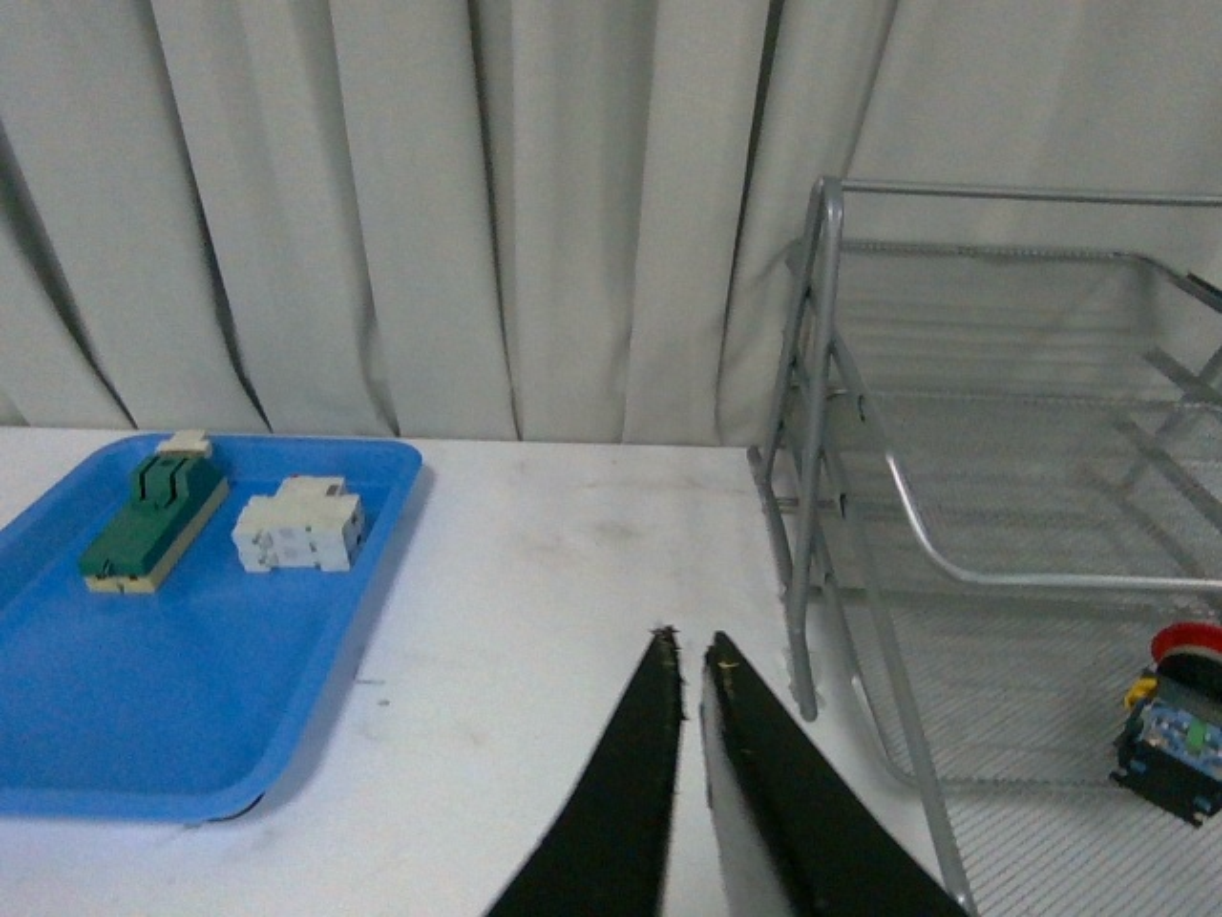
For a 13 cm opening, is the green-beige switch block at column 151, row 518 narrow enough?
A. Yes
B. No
A.
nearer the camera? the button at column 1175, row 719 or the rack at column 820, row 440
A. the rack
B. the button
B.
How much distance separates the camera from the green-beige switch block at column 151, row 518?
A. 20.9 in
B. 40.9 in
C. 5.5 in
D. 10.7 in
A.
